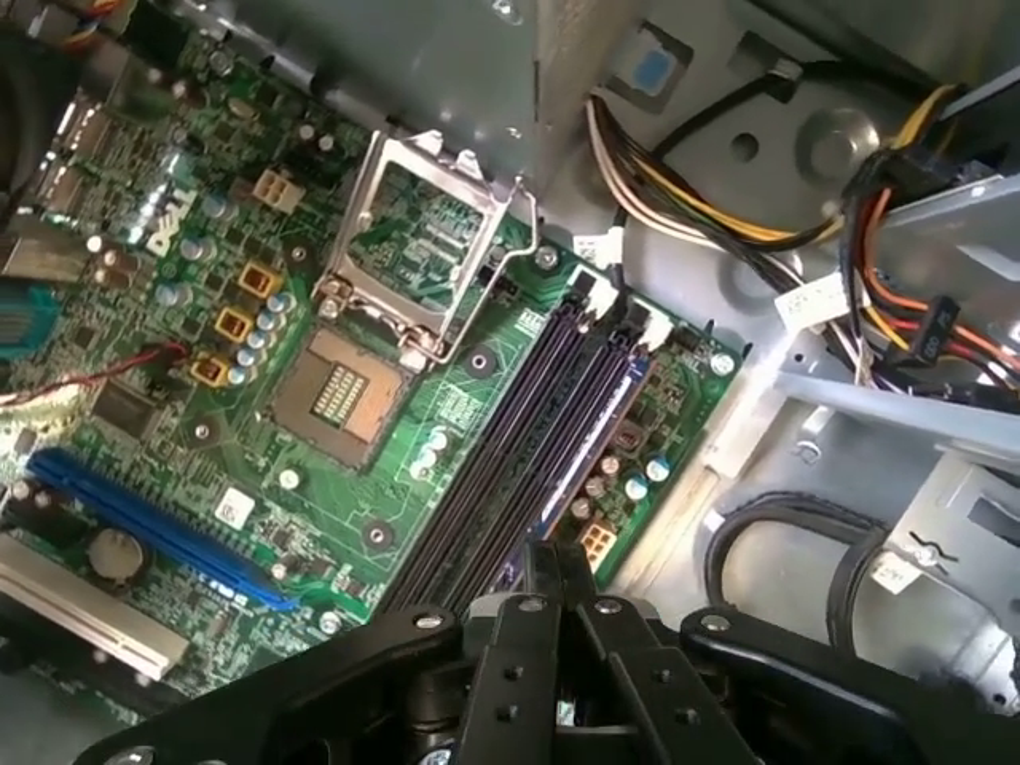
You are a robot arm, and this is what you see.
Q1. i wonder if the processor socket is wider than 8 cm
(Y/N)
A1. N

